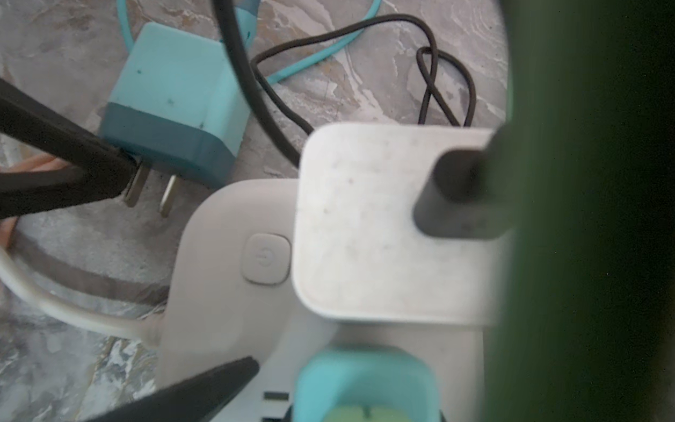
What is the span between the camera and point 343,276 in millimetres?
57

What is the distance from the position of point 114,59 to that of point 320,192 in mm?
159

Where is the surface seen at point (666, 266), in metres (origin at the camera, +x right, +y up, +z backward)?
(0.135, -0.021, -0.142)

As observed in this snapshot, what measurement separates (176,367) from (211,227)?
0.132 ft

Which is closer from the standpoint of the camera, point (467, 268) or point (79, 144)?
point (467, 268)

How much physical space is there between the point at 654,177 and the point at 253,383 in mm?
179

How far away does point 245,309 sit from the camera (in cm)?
11.1

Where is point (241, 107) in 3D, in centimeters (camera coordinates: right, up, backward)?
(-3.5, 3.6, -13.6)

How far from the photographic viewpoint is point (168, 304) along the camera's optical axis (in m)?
0.113

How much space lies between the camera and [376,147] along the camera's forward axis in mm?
63

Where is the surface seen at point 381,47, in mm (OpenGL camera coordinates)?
(21, 71, -169)

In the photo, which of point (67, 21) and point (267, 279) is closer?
point (267, 279)

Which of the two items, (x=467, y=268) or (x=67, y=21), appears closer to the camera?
(x=467, y=268)

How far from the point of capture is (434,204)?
0.050m

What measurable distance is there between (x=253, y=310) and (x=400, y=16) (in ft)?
0.458

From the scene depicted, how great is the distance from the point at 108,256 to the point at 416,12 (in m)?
0.169

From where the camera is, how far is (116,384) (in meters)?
0.136

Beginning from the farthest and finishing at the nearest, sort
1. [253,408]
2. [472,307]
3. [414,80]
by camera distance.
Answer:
[414,80] > [253,408] > [472,307]

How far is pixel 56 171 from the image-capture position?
0.383 ft

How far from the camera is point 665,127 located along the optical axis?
15.6cm

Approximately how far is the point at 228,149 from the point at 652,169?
17.8 centimetres

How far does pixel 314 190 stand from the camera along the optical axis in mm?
61

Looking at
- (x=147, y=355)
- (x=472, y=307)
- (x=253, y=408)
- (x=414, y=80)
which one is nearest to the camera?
(x=472, y=307)
